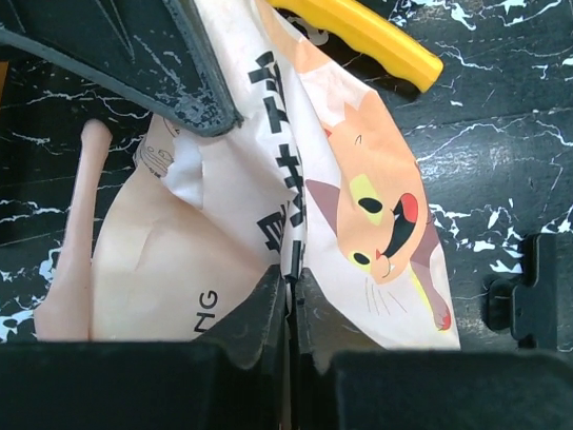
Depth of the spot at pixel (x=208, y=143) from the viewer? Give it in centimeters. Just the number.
14.2
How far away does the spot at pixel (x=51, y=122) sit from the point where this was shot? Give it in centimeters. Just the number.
29.2
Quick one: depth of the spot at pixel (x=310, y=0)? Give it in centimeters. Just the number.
25.1
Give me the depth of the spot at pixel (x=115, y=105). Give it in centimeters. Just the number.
29.1
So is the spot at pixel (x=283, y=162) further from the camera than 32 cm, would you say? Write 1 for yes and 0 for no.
0
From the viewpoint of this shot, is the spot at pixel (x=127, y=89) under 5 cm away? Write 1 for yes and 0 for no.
0
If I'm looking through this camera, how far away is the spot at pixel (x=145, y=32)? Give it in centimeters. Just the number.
12.5
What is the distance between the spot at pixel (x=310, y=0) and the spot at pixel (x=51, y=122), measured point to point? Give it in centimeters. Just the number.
19.6
